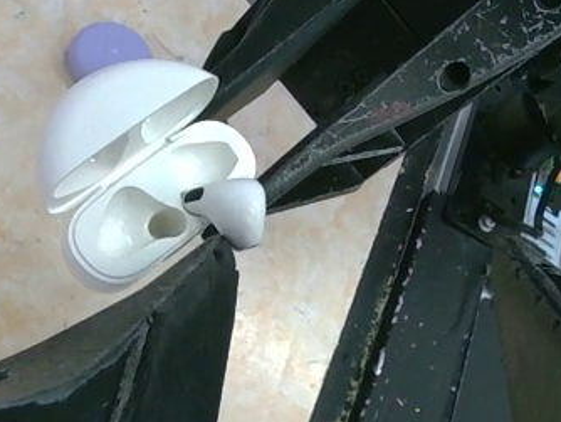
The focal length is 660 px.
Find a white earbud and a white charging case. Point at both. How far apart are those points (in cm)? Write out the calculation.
White earbud: at (230, 202), depth ≈ 14.0 cm
White charging case: at (123, 152), depth ≈ 14.0 cm
Gap across the image ≈ 2.5 cm
Depth gap = 14.0 − 14.0 = 0.0 cm
Distance = √(gap across the image² + depth gap²) = √(2.5² + 0.0²) = 2.5 cm
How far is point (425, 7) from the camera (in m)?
0.199
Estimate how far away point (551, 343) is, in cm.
10.0
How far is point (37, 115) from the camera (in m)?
0.382
